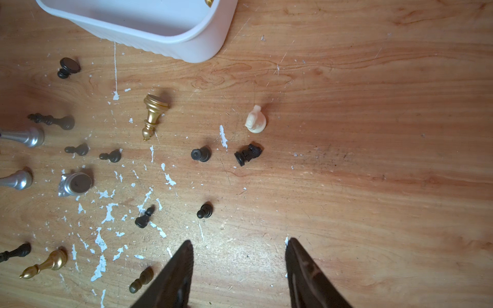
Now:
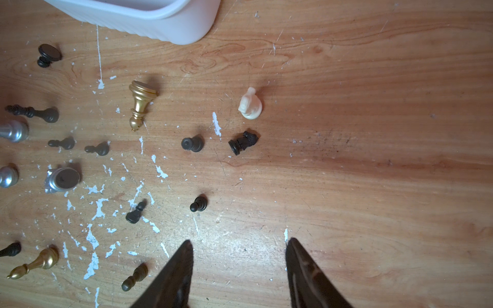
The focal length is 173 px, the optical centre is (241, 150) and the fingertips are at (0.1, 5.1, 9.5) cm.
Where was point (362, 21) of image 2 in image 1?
[358, 47]
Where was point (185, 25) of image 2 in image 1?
[198, 47]
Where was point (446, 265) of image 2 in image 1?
[437, 275]
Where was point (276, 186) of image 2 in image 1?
[277, 196]
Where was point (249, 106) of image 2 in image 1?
[255, 122]
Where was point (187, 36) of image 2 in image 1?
[199, 56]
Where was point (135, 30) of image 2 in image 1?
[151, 49]
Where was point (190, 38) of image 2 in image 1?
[202, 57]
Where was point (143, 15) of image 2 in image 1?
[162, 40]
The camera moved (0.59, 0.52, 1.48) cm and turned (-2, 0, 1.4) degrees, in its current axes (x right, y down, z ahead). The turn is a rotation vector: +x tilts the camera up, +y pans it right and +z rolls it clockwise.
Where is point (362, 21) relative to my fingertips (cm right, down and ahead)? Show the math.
Same point in image 1: (358, 47)
Lens distortion: small
Without the rotation = (358, 47) rotated by (2, 0, -1.4) degrees = (358, 36)
Shift in y = 36 - 21 = 15 px
Pixels from centre = 36 - 150 = -114 px
Depth = (focal length * move down - pixels from centre * move ahead) / shift = (173 * 0.52 - (-114) * 1.48) / 15 = (89.96 - (-168.72)) / 15 = 258.68 / 15 = 17.2 cm
Right of the camera: about 12.1 cm
Down from the camera: about -11.9 cm
Offset = (right, down, depth) - fingertips = (12.1, -11.9, 17.2) - (0.1, 5.1, 9.5) = (12.0, -17.0, 7.7) cm
Between the fingers? no
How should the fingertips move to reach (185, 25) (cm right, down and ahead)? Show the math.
Same point in image 1: (198, 47)
Lens distortion: small
Without the rotation = (198, 47) rotated by (2, 0, -1.4) degrees = (194, 40)
Shift in y = 40 - 25 = 15 px
Pixels from centre = 40 - 150 = -110 px
Depth = (focal length * move down - pixels from centre * move ahead) / shift = (173 * 0.52 - (-110) * 1.48) / 15 = (89.96 - (-162.8)) / 15 = 252.76 / 15 = 16.9 cm
Right of the camera: about -5.4 cm
Down from the camera: about -11.4 cm
Offset = (right, down, depth) - fingertips = (-5.4, -11.4, 16.9) - (0.1, 5.1, 9.5) = (-5.5, -16.5, 7.4) cm
Between the fingers? no
